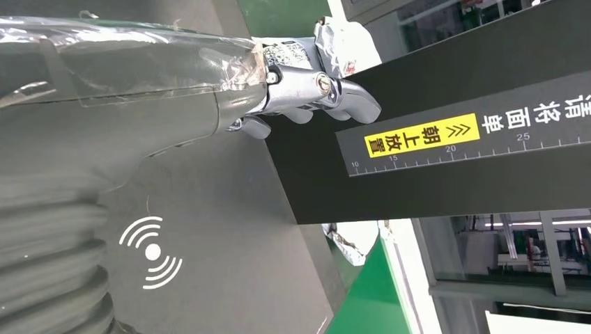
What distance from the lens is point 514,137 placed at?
0.724 ft

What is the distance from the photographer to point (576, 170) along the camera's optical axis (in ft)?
0.686

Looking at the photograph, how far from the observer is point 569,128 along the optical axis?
0.202 meters

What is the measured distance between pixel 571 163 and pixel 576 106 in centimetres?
4.0

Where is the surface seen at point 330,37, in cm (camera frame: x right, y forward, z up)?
(4.9, 42.3, 18.1)

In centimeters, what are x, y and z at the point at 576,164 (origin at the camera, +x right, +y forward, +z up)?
(19.6, 20.8, 0.0)

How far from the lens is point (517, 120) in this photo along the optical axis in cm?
21.6

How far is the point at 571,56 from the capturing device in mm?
189

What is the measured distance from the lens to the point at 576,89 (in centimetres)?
19.3

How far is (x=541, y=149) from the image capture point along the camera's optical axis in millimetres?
215

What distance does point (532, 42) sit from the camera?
19.6 cm

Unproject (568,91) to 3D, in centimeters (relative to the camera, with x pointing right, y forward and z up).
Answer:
(17.9, 19.6, 4.8)

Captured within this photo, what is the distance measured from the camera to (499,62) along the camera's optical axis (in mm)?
210
